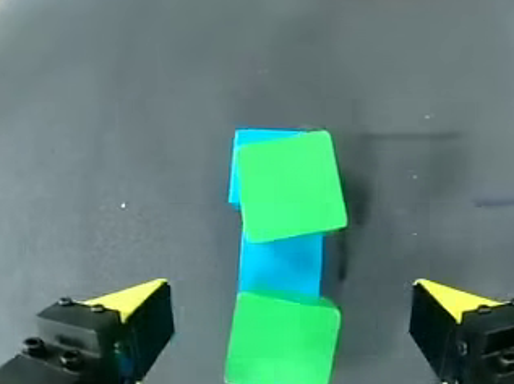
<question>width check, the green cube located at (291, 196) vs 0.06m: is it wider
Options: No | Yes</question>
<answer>No</answer>
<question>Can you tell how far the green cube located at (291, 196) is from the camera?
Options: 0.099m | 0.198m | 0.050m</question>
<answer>0.099m</answer>
